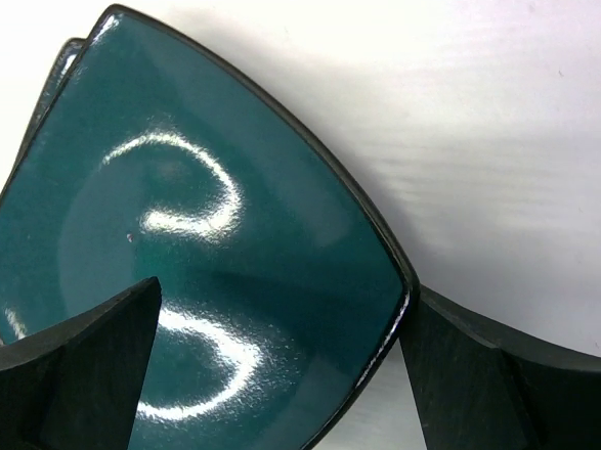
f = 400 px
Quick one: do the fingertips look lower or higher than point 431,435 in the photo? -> Higher.
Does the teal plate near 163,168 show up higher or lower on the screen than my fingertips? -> Higher.
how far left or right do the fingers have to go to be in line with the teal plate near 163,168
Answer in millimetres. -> 46 mm left.
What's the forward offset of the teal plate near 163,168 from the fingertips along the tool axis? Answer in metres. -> About 0.048 m.
